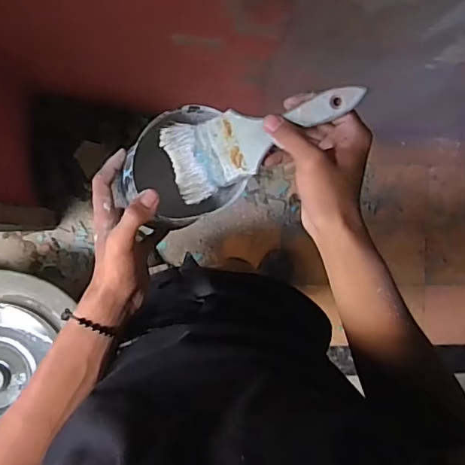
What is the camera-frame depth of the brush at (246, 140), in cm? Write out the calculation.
Edge pixels: (159, 145), (367, 92)
True span across the line of sight ≈ 20.0 cm
Span in the image = √((367 − 159)² + (145 − 92)²) = 215 px
Focal length ≈ 500 px
Distance from the camera = focal length × true span ÷ span in the image = 500 × 20.0 ÷ 215 = 46.5 cm
